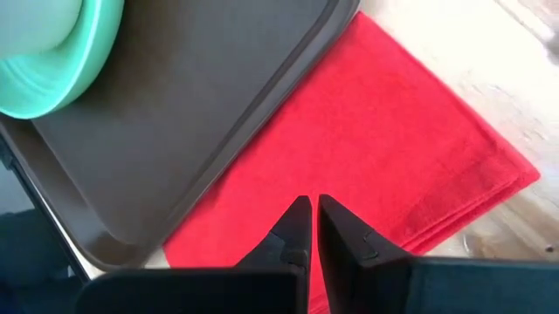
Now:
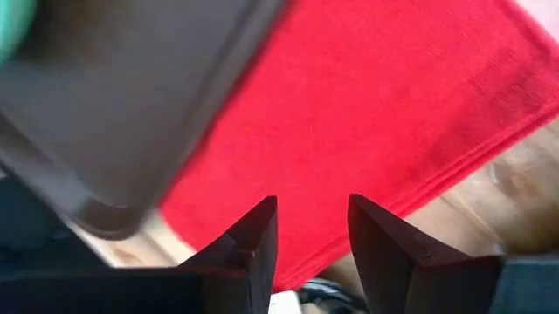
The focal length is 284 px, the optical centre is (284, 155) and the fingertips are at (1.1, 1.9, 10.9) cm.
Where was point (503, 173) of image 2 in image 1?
[474, 243]
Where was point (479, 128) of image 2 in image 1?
[447, 200]
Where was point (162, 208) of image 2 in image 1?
[167, 249]
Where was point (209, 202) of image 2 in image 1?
[212, 246]
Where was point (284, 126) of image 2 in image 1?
[286, 183]
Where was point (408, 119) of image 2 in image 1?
[388, 187]
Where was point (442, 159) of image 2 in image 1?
[417, 224]
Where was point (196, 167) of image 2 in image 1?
[204, 213]
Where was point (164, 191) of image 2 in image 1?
[172, 231]
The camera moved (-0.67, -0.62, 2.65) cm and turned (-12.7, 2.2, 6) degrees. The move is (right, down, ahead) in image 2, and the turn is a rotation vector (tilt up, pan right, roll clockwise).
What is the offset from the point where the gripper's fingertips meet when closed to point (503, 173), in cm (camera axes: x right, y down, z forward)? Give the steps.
Match in image 1: (474, 243)
Lens distortion: small
With the camera's turn undone = (474, 243) rotated by (12.7, -2.2, -6) degrees = (457, 158)
Shift in x = 457 − 503 = -46 px
Pixels from centre = 457 − 284 = 173 px
Depth = (focal length × move right − pixels from centre × move ahead) / shift = (284 × (-0.67) − 173 × 2.65) / (-46) = (-190.28 − 458.45) / (-46) = -648.73 / (-46) = 14.1 cm
Right of the camera = (x − centre x) × depth / focal length = (503 − 284) × 14.1 / 284 = 10.9 cm
Down from the camera = (y − centre y) × depth / focal length = (173 − 155) × 14.1 / 284 = 0.9 cm
From the fingertips = (right, down, depth) − fingertips = (10.9, 0.9, 14.1) − (1.1, 1.9, 10.9) = (9.8, -1.0, 3.2) cm
Between the fingers? no
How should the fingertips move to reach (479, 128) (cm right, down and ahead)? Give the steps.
Match in image 1: (447, 200)
Lens distortion: small
With the camera's turn undone = (447, 200) rotated by (12.7, -2.2, -6) degrees = (433, 120)
Shift in x = 433 − 479 = -46 px
Pixels from centre = 433 − 284 = 149 px
Depth = (focal length × move right − pixels from centre × move ahead) / shift = (284 × (-0.67) − 149 × 2.65) / (-46) = (-190.28 − 394.85) / (-46) = -585.13 / (-46) = 12.7 cm
Right of the camera ≈ 8.9 cm
Down from the camera ≈ -1.2 cm
From the fingertips = (right, down, depth) − fingertips = (8.9, -1.2, 12.7) − (1.1, 1.9, 10.9) = (7.8, -3.1, 1.8) cm
Between the fingers? no
